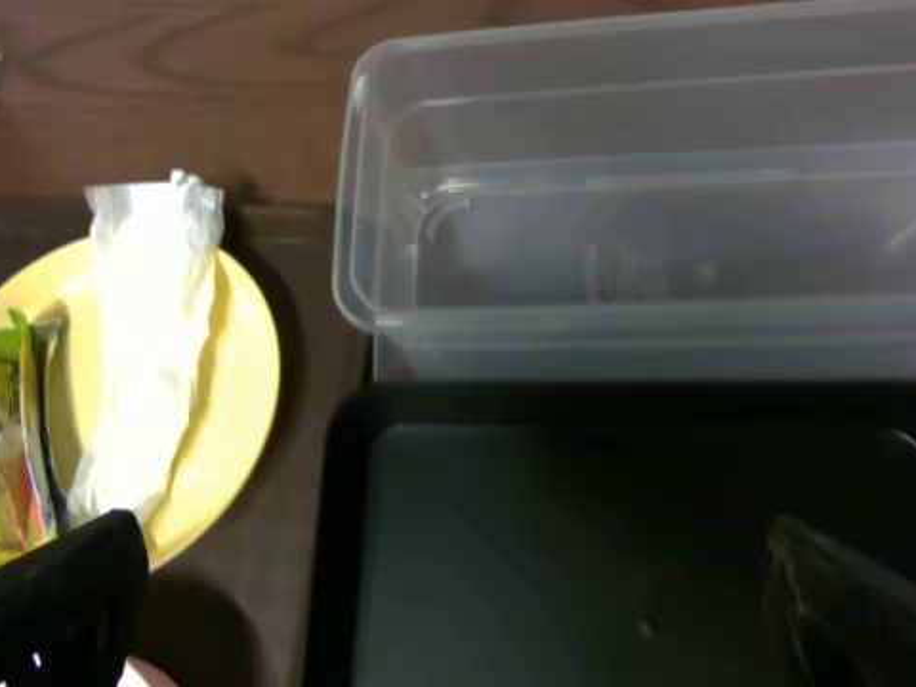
The forward offset of the yellow plate @ column 239, row 363 from the gripper's fingertips along the approach axis is 8.1 inches.
In this image, the yellow plate @ column 239, row 363 sits on the gripper's left.
